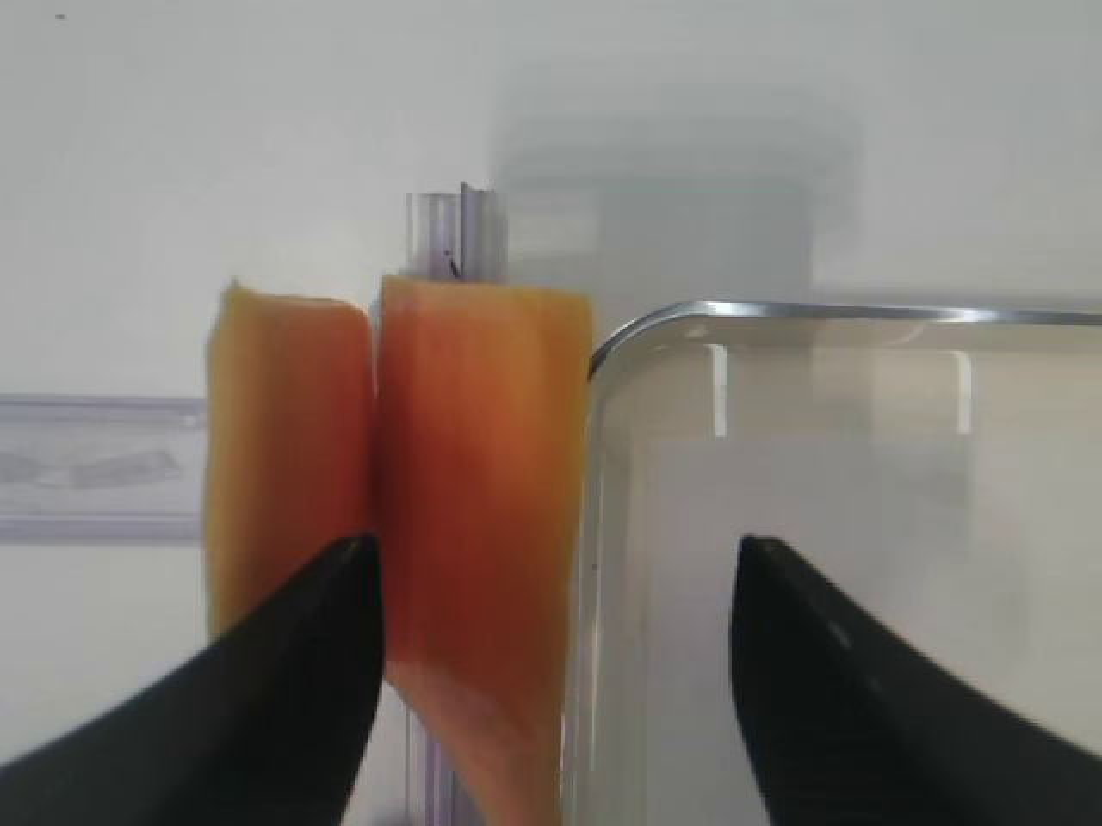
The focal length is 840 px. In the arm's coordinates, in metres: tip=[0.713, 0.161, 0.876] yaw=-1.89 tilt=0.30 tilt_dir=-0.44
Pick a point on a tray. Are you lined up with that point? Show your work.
Tray: at (920, 446)
Spot straight below the gripper: (558, 559)
Gap right in the picture ≈ 0.095 m
Gap up in the picture ≈ 0.003 m
Picture right, in the arm's axes = (cos(yaw), sin(yaw)) = (cos(-1.89), sin(-1.89)) = (-0.314, -0.949)
Picture up, in the arm's axes = (-sin(yaw), cos(yaw)) = (0.949, -0.314)
Move = gap right · picture right + gap up · picture up = 0.095 · (-0.314, -0.949) + 0.003 · (0.949, -0.314) = (-0.027, -0.091) m
Goal = tip + move = (0.713, 0.161) + (-0.027, -0.091) = (0.686, 0.070) m
Length of the move = √((-0.027)² + (-0.091)²) = 0.095 m
Lined up (within 0.02 m)? 0.095 ≥ 0.02, so no
